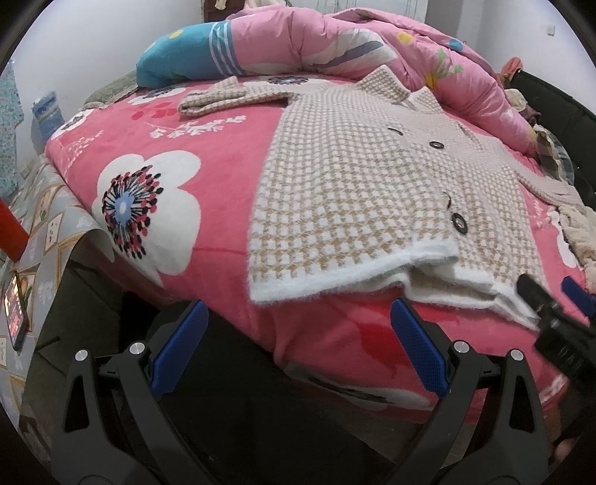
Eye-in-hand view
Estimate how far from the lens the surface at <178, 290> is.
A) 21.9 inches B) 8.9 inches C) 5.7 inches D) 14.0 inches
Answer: B
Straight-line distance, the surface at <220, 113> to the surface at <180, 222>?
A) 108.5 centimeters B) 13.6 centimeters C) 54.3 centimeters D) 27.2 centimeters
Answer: D
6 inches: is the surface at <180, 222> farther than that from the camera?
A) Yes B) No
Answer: A
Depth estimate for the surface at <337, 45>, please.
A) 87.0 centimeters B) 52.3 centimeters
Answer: B
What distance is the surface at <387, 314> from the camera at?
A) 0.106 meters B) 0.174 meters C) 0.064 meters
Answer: B
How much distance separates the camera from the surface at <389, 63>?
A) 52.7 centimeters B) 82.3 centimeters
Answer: A
